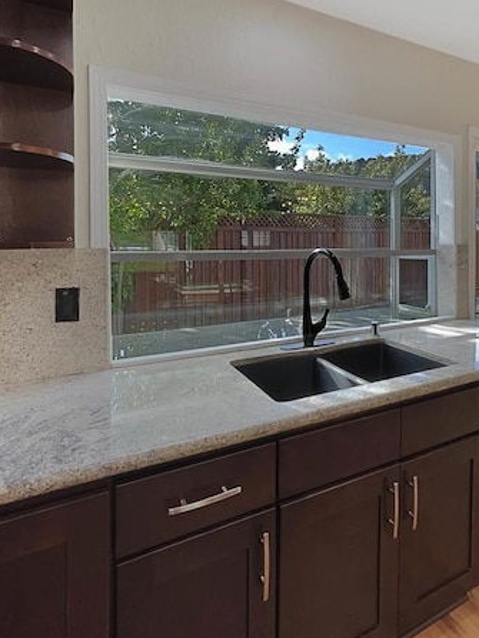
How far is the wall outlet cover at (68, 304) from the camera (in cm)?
163.8
